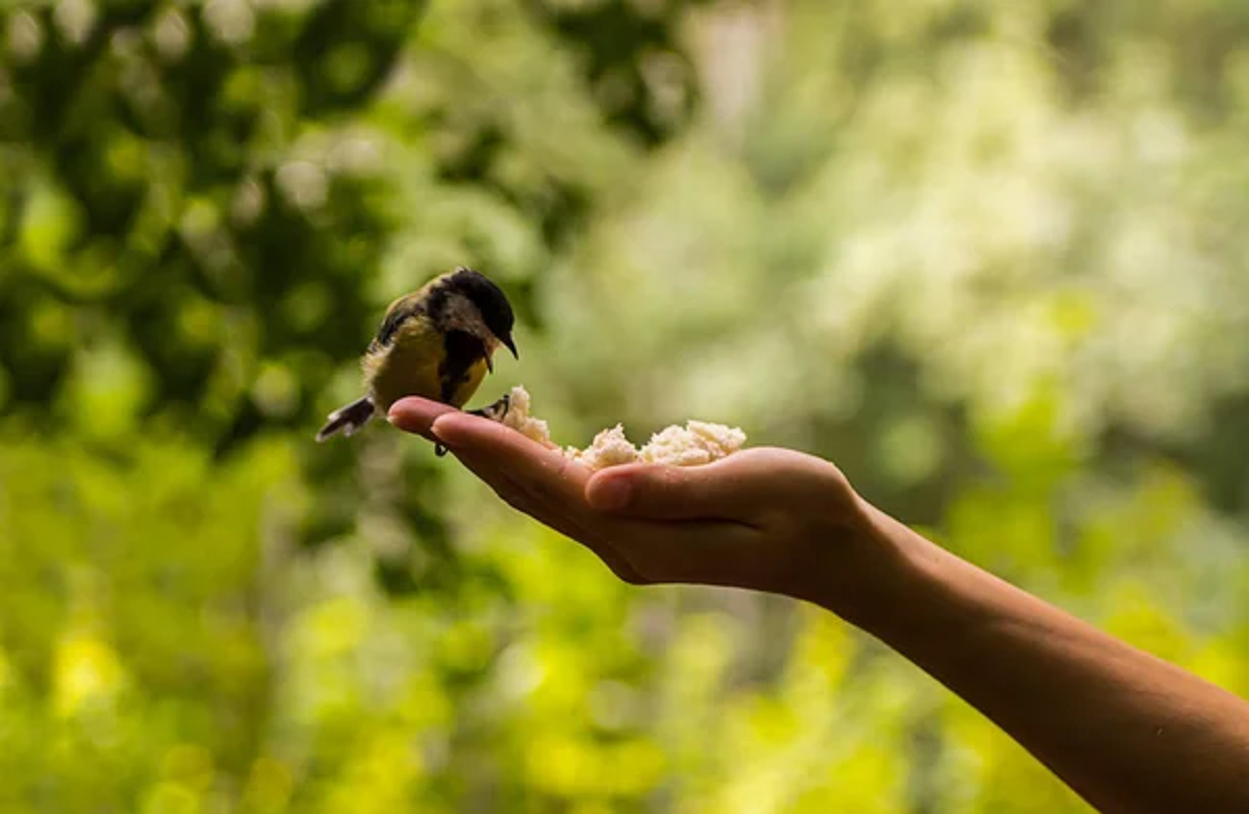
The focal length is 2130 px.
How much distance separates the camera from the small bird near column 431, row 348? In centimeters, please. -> 78.6 centimeters
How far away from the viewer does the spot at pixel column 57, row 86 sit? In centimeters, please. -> 101.8 centimeters
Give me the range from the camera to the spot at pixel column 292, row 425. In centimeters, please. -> 104.7 centimeters
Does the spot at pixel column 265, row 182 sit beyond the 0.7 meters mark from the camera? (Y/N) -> Y
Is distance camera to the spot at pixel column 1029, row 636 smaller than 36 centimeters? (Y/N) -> N
